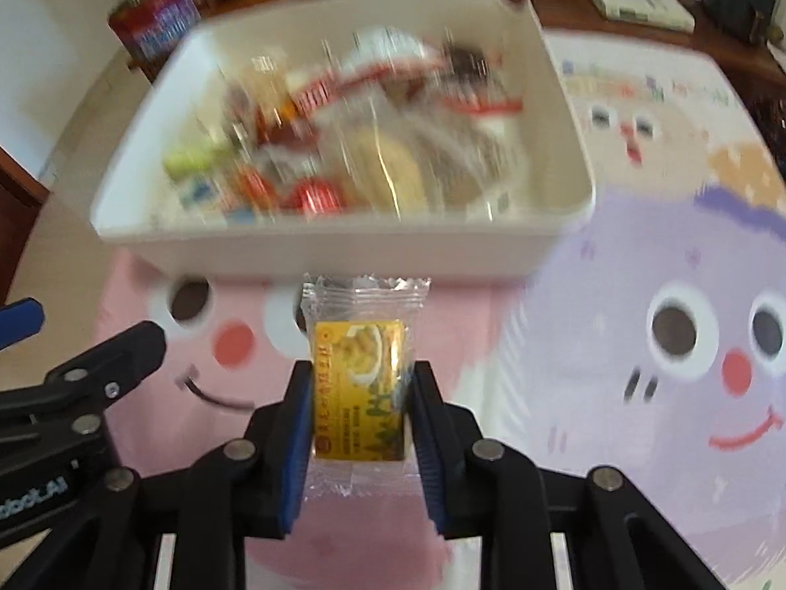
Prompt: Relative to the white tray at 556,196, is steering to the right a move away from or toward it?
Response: toward

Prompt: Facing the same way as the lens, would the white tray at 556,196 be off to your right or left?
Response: right

